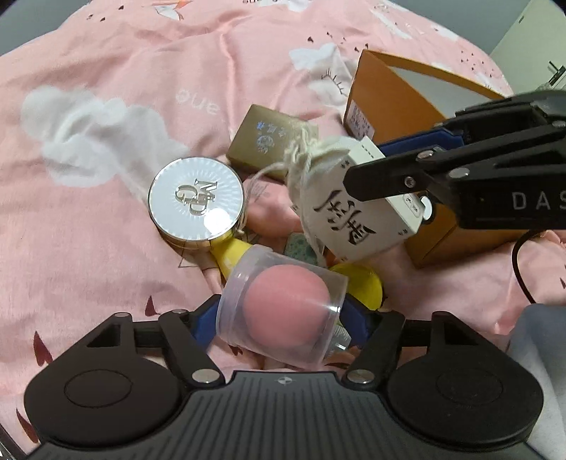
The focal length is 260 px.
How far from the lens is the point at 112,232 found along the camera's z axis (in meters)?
0.136

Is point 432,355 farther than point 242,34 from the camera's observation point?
No

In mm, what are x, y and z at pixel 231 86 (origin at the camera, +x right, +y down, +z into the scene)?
(-63, -179, 274)

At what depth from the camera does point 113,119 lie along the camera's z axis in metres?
0.167

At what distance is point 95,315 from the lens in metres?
0.098

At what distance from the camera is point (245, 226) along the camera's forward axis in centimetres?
22.6

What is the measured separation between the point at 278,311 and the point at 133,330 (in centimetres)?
6.9

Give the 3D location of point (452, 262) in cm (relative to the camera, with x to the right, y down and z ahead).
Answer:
(15.9, 2.4, 21.4)

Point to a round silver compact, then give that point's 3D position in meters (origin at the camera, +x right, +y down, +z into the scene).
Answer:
(196, 198), at (-0.065, -0.028, 0.188)

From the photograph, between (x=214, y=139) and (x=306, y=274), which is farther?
(x=214, y=139)

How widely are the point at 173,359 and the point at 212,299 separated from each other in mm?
63

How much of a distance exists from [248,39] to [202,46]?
0.079m

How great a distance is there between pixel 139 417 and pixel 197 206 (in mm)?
162

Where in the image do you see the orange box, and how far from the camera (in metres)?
(386, 103), 0.221 metres

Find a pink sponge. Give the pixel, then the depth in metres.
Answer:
(283, 311), 0.125 metres

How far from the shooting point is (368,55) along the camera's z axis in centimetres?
22.9

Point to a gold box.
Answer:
(269, 140)

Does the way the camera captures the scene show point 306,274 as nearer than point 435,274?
Yes

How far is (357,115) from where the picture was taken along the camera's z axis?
11.02 inches

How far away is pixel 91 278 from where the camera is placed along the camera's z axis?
4.22 inches

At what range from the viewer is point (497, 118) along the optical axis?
94 mm
